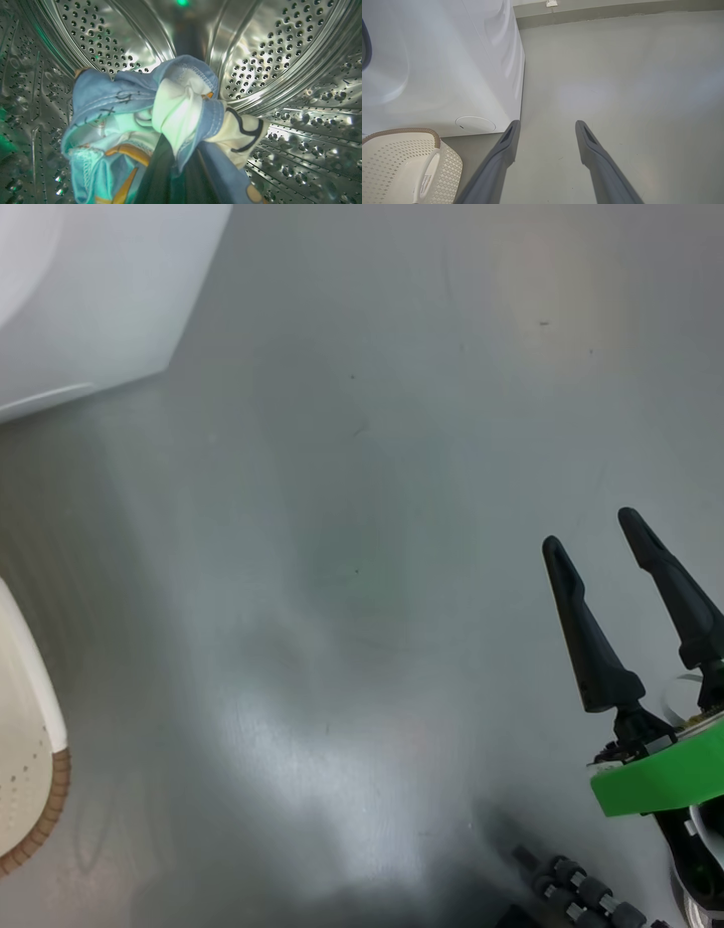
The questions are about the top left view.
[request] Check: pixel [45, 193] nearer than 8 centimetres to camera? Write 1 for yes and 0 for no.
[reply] 0
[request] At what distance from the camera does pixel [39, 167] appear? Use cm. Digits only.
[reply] 17.3
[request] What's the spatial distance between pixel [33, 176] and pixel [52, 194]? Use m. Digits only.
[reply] 0.032
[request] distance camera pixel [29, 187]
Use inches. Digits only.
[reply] 5.9
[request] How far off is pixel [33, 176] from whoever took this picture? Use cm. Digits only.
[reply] 16.2
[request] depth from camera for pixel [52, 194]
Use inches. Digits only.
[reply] 6.4
